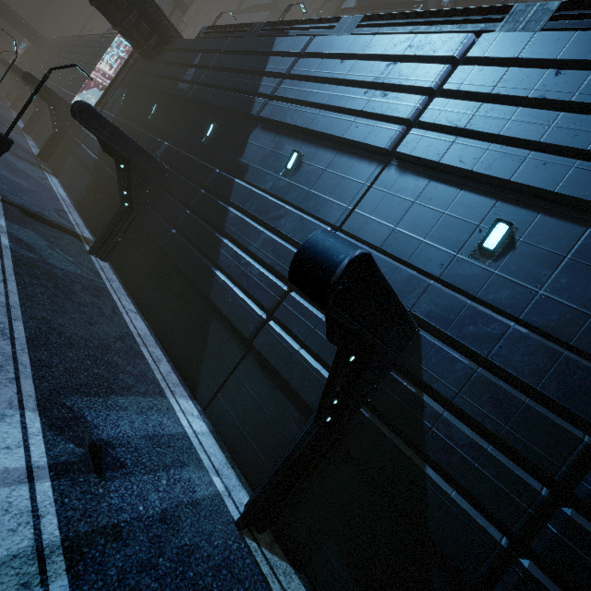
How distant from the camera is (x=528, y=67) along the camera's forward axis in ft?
21.3

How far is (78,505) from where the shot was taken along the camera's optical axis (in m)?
4.09

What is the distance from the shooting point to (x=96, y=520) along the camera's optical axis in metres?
4.07

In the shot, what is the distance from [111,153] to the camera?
443 inches

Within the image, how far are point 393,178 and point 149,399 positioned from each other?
26.1 feet

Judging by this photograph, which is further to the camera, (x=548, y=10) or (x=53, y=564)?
(x=548, y=10)

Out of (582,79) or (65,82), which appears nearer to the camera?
(582,79)

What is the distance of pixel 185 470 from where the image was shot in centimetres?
581

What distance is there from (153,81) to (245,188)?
13.8 m

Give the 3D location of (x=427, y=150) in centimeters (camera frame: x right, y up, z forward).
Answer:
(307, 337, 689)

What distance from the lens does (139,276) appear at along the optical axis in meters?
11.6

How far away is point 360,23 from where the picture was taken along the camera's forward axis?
10406mm

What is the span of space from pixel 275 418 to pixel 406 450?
2893 millimetres

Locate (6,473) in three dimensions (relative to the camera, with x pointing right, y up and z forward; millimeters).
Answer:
(-3791, -2328, 3869)

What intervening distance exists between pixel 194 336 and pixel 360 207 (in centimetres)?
607

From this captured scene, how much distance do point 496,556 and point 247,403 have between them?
17.1ft

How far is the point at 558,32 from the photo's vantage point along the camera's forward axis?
6.27 metres

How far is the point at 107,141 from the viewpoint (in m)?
10.8

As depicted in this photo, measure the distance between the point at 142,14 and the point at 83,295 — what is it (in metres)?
18.1

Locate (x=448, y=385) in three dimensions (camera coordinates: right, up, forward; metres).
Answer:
(2.66, -1.57, 5.14)

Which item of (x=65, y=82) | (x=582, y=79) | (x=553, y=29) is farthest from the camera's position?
(x=65, y=82)

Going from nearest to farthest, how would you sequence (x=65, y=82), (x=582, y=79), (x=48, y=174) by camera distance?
(x=582, y=79)
(x=48, y=174)
(x=65, y=82)

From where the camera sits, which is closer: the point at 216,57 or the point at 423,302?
the point at 423,302
